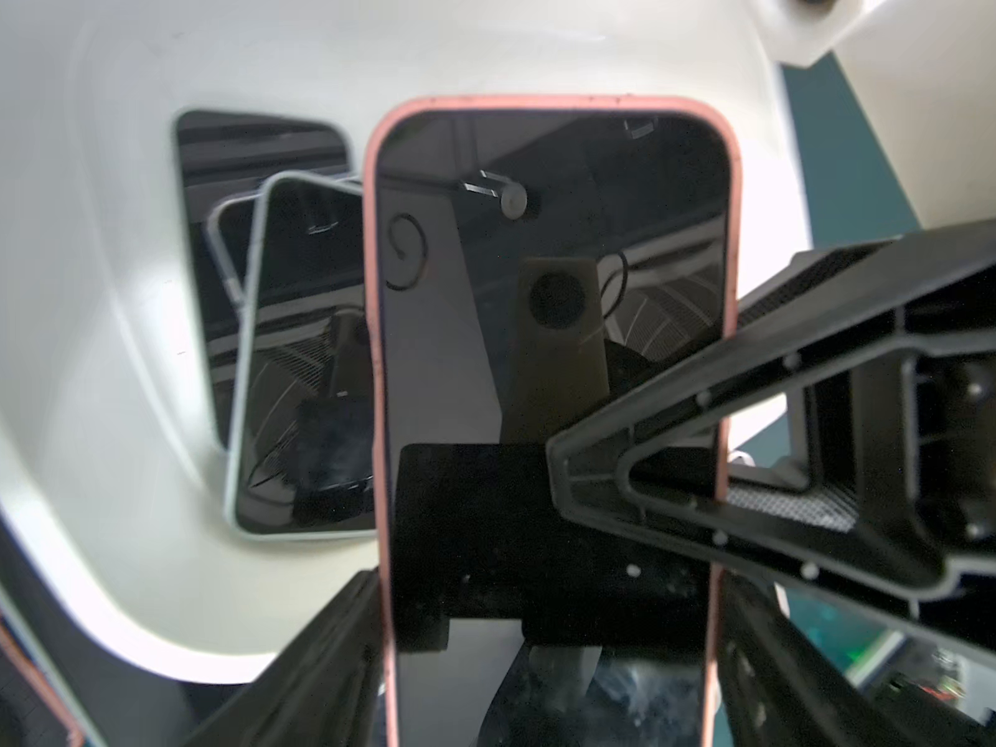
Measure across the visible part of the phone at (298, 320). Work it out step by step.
Actual size ≈ 14.3 cm
Edges: (298, 172), (299, 538)
Size in the image = √((299 - 298)² + (538 - 172)²) = 366 px
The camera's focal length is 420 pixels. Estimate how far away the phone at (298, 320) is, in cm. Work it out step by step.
Depth = focal length · actual size / size in the image = 420 · 14.3 / 366 = 16.4 cm
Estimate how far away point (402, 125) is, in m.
0.078
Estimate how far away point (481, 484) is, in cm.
8.8
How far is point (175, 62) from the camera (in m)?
0.182
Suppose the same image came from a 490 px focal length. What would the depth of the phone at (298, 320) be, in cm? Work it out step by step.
Depth = focal length · actual size / size in the image = 490 · 14.3 / 366 = 19.1 cm
